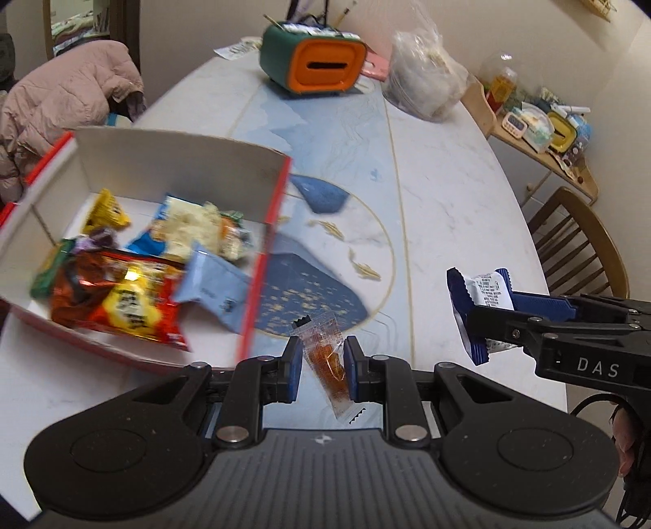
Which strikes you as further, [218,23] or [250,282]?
[218,23]

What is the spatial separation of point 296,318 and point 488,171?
581 mm

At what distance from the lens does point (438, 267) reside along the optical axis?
0.40 metres

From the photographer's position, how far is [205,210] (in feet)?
0.94

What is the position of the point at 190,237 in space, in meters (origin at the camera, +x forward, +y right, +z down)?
(0.269, -0.125, -0.033)

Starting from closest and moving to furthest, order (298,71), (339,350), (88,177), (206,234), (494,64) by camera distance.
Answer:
(339,350), (206,234), (88,177), (298,71), (494,64)

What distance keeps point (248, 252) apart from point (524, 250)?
1.598 ft

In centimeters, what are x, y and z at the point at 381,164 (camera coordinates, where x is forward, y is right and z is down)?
(49.8, 10.3, -18.5)

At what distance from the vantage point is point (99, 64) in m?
0.60

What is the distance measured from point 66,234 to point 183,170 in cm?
18.3

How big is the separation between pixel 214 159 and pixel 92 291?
0.18m

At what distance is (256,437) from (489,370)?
36.5 centimetres

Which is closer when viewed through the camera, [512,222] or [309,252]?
[309,252]

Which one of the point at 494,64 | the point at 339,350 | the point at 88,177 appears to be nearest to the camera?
the point at 339,350

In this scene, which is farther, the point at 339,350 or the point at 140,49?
the point at 140,49

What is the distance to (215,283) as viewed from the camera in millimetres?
265

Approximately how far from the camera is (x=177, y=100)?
18.94 inches

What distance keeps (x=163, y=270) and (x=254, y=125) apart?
13.61 inches

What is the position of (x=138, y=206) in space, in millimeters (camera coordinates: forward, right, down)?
(332, -233, -82)

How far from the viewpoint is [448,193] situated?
505 mm

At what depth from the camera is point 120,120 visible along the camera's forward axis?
0.79 m

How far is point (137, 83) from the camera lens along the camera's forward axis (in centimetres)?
74.5

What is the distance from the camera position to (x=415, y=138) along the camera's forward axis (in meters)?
0.59
